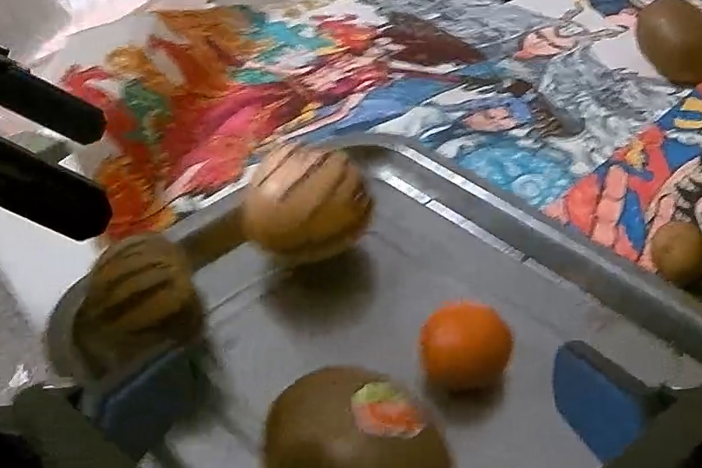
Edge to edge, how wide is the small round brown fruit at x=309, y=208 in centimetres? 5.4 centimeters.
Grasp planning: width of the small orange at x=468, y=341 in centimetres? 3.3 centimeters.
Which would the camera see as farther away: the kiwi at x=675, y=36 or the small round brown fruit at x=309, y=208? The kiwi.
